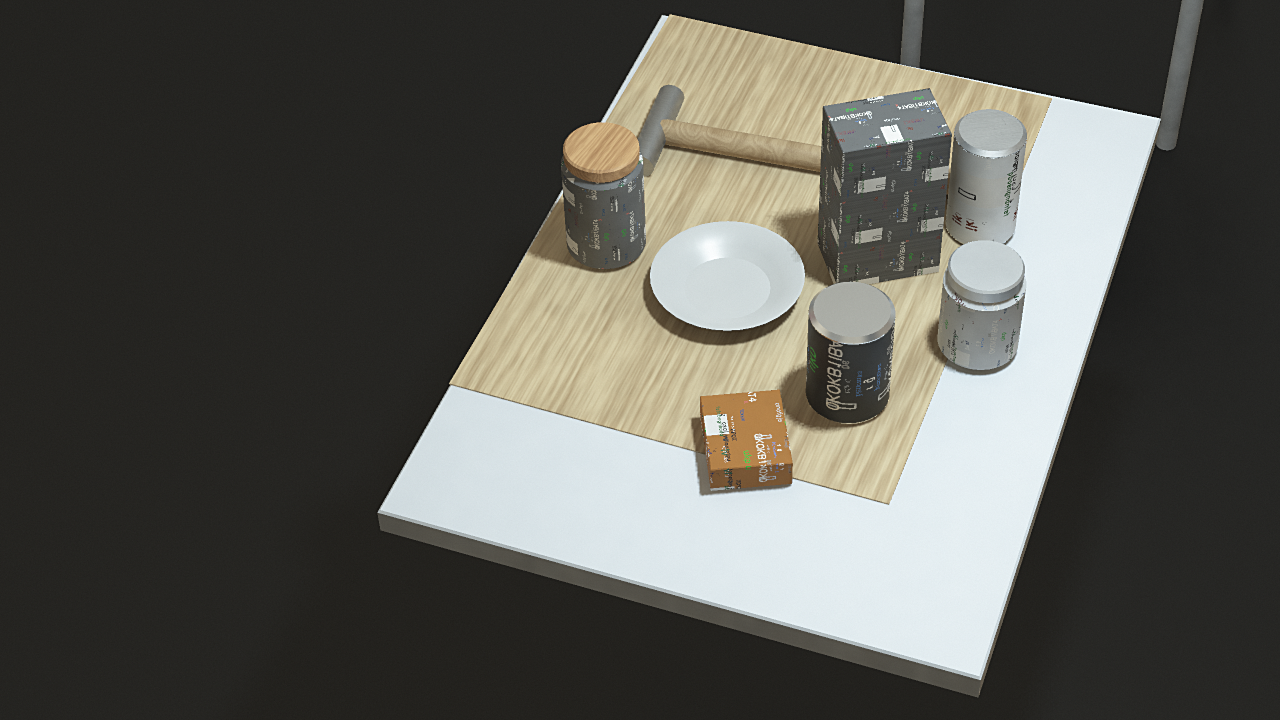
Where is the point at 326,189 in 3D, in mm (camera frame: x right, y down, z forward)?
(-439, -239, 3154)

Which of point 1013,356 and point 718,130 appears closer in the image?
point 1013,356

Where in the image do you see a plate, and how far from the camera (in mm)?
(727, 275), 2103 mm

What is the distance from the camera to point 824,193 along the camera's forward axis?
206.6cm

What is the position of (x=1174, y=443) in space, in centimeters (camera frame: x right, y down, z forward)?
(66.2, 10.3, 279.0)

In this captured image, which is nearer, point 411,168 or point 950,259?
point 950,259

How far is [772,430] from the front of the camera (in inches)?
76.29

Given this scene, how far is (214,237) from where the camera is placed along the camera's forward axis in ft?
10.152

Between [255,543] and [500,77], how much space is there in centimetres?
90.3

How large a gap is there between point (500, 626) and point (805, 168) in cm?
73.6

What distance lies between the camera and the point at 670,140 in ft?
7.281

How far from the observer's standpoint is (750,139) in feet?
7.218

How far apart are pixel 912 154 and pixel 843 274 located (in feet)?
0.481

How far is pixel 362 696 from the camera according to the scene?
256.8 centimetres

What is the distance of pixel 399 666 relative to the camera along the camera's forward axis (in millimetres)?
2595

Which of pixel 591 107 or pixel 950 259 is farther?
pixel 591 107

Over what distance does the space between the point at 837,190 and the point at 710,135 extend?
234mm

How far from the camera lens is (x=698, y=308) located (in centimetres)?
207.5
